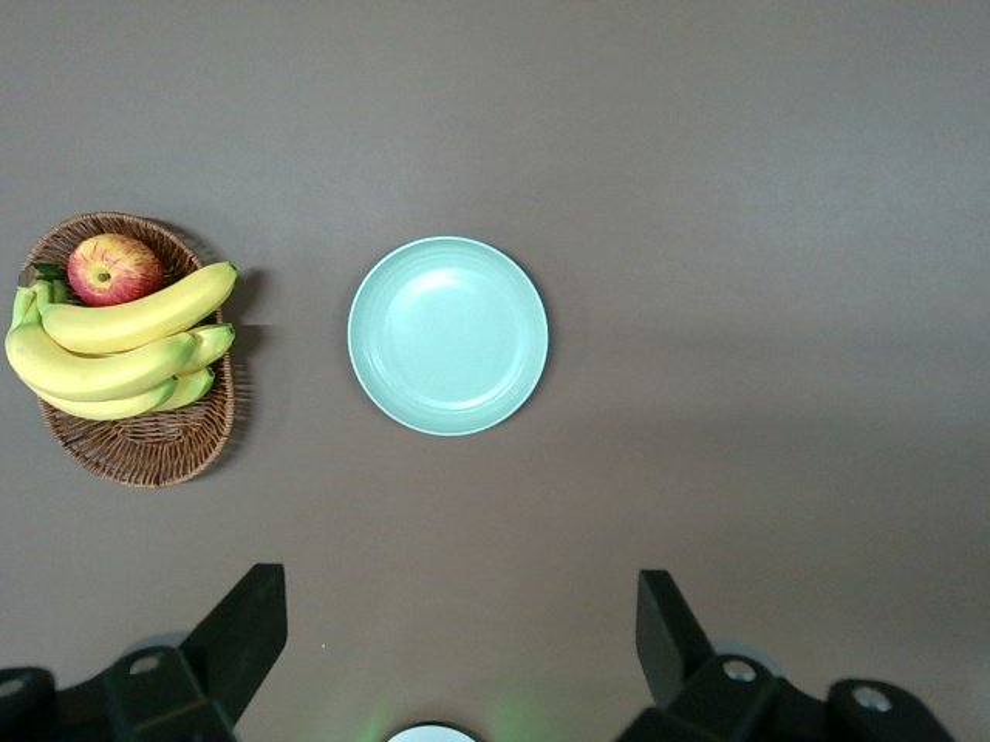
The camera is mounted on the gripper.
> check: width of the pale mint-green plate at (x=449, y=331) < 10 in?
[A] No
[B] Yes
[B] Yes
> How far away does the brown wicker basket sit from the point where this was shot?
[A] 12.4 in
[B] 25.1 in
[B] 25.1 in
